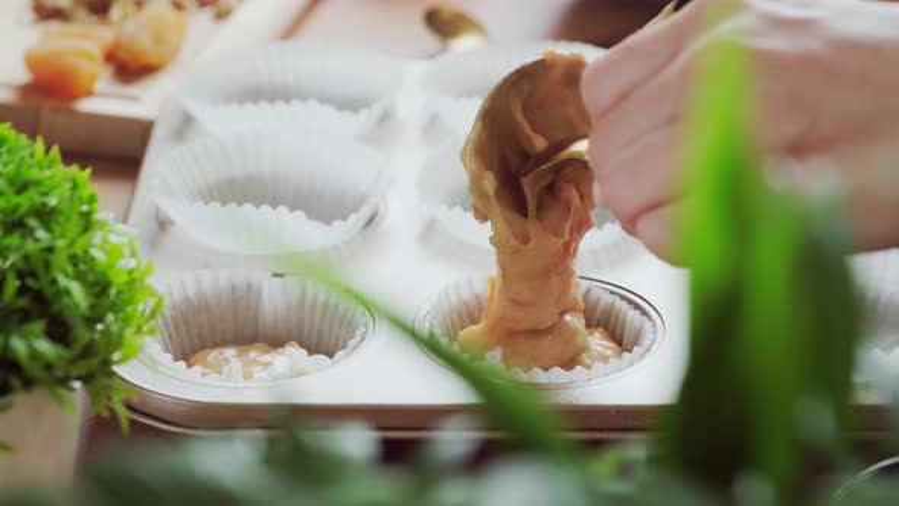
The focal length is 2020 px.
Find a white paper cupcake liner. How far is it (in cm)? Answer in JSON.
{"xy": [596, 313], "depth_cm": 56.5}
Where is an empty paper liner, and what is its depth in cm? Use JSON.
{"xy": [270, 191], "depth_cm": 65.2}
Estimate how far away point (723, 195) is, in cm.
28.5
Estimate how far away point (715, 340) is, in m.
0.28
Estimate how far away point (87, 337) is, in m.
0.41
